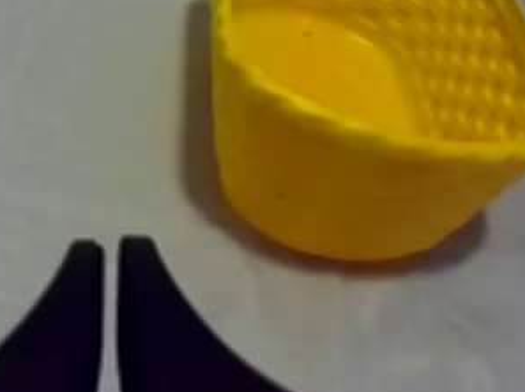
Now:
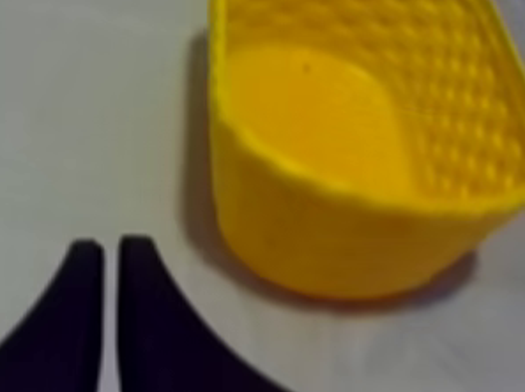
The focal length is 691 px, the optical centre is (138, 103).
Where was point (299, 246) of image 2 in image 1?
[309, 198]
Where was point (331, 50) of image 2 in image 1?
[332, 17]
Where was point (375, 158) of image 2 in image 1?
[380, 123]
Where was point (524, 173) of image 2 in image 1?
out of view
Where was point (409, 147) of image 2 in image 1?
[414, 113]
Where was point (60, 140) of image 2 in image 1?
[55, 98]
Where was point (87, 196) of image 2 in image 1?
[83, 154]
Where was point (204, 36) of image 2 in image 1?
[204, 0]
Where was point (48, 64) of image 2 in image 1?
[42, 24]
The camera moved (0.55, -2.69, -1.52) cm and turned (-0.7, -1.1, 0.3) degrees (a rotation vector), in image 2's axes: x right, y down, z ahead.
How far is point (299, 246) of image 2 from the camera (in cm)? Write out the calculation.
Same point in image 1: (309, 198)
Lens distortion: too large to triangulate
Depth ≈ 29.0 cm
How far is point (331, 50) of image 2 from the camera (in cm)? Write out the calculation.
Same point in image 1: (332, 17)
Lens distortion: too large to triangulate
Depth ≈ 45.9 cm
